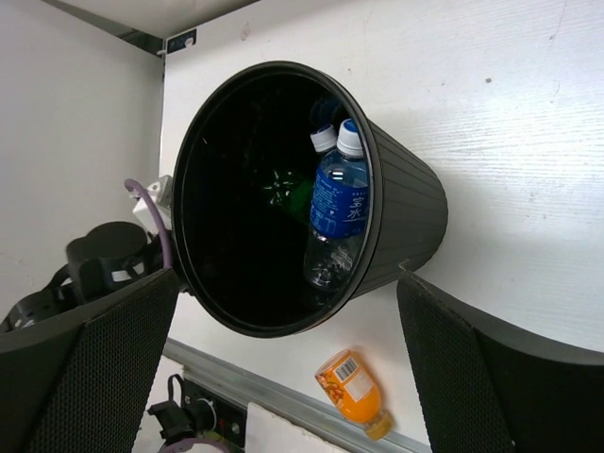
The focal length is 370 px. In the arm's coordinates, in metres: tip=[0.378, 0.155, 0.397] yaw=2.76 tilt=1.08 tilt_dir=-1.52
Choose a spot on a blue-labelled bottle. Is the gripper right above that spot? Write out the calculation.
Blue-labelled bottle: pixel (341, 192)
Spot straight below the gripper: (487, 257)
Gap right in the image ~ -0.089 m
Gap up in the image ~ 0.062 m
Image right, in the arm's axes = (cos(yaw), sin(yaw)) = (cos(2.76), sin(2.76)) = (-0.928, 0.372)
Image up, in the arm's axes = (-sin(yaw), cos(yaw)) = (-0.372, -0.928)
Move = gap right * image right + gap up * image up = -0.089 * (-0.928, 0.372) + 0.062 * (-0.372, -0.928) = (0.060, -0.091) m
Goal = tip + move = (0.378, 0.155) + (0.060, -0.091) = (0.438, 0.064) m
Length of the move = sqrt(0.060**2 + (-0.091)**2) = 0.109 m
Lined up (within 0.02 m)? 0.109 >= 0.02, so no
